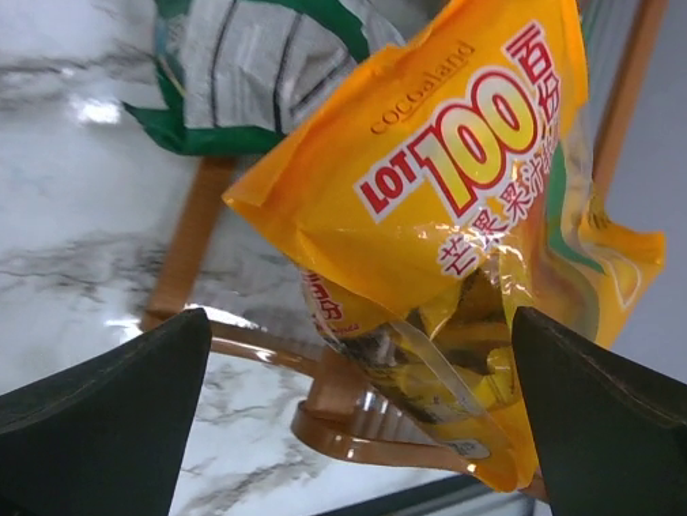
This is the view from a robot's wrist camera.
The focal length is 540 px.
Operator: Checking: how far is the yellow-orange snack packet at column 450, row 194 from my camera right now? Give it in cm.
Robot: 14.4 cm
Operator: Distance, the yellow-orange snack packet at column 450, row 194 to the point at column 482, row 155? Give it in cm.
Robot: 1.5 cm
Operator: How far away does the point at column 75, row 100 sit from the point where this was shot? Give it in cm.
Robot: 29.9 cm
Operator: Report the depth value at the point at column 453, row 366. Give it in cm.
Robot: 16.6 cm
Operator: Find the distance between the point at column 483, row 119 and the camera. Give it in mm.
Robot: 147 mm
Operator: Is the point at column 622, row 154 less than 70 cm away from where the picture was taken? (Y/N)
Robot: Y
